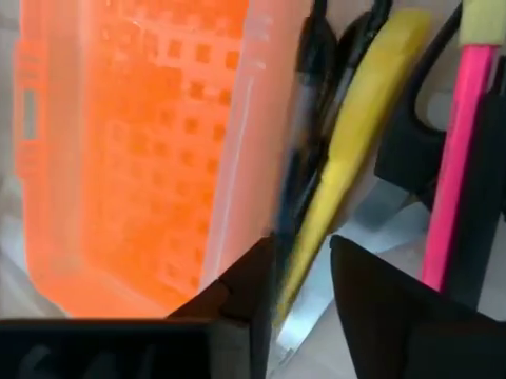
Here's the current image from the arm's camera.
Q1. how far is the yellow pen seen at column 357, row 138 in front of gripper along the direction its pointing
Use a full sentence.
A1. To be level with the yellow pen seen at column 357, row 138, the gripper must still advance 1.1 cm.

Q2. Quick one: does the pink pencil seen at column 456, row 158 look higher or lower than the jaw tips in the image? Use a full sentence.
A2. The pink pencil seen at column 456, row 158 is higher in the image.

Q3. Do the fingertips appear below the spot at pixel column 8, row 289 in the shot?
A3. No.

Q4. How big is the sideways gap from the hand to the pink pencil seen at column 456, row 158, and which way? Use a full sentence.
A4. The lateral move that lines the hand up with the pink pencil seen at column 456, row 158 is 3.6 cm to the right.

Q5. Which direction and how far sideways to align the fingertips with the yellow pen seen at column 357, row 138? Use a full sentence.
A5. Relative to the jaws, the side-to-side position of the yellow pen seen at column 357, row 138 is 1.7 cm to the right.

